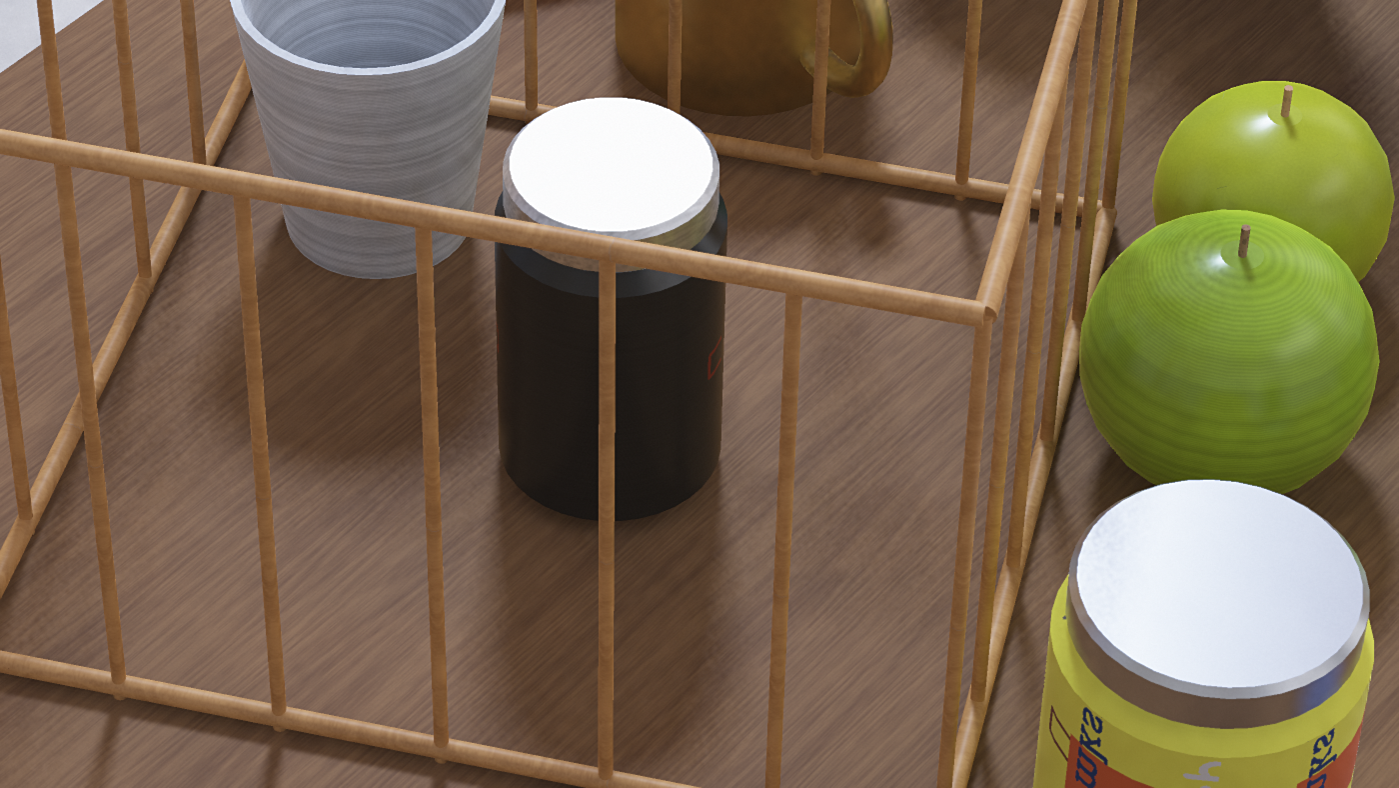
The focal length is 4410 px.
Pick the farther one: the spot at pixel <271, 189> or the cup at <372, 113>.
The cup at <372, 113>
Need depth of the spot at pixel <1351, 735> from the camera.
Around 110.8 cm
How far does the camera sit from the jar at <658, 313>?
Around 119.4 cm
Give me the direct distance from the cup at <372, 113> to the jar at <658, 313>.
Around 12.5 cm
